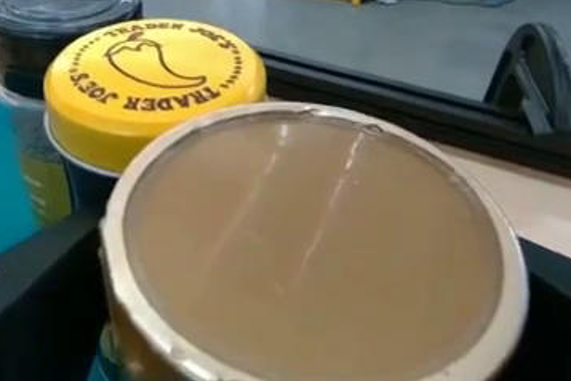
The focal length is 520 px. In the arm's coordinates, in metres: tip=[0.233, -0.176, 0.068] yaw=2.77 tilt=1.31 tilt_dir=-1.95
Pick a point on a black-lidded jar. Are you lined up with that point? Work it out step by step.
Black-lidded jar: pixel (43, 12)
Going straight down, the gripper lands at: (274, 223)
Offset right in the image ~ -0.059 m
Offset up in the image ~ 0.056 m
Image right, in the arm's axes = (cos(yaw), sin(yaw)) = (cos(2.77), sin(2.77)) = (-0.932, 0.363)
Image up, in the arm's axes = (-sin(yaw), cos(yaw)) = (-0.363, -0.932)
Move = offset right * image right + offset up * image up = -0.059 * (-0.932, 0.363) + 0.056 * (-0.363, -0.932) = (0.035, -0.074) m
Goal = tip + move = (0.233, -0.176) + (0.035, -0.074) = (0.268, -0.250) m
Length of the move = sqrt(0.035**2 + (-0.074)**2) = 0.082 m
Lined up (within 0.02 m)? 0.082 >= 0.02, so no
